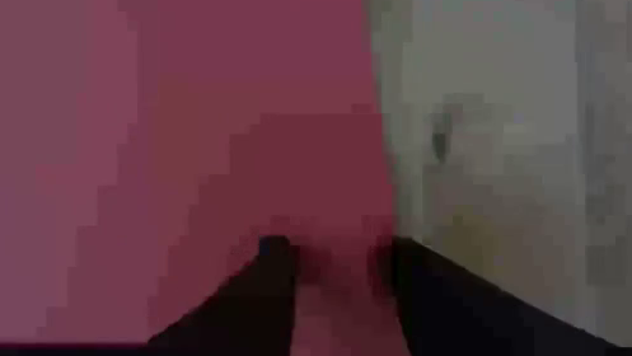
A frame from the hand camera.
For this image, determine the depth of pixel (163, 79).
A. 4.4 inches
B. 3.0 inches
A
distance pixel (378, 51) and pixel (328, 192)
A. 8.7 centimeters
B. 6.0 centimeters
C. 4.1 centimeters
C
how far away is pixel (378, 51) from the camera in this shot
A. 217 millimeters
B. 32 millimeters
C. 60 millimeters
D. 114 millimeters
D
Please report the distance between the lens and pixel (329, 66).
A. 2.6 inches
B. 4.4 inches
B
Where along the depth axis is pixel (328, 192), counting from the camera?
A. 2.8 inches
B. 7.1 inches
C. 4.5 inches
C
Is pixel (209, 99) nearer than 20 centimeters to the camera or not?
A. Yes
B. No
A
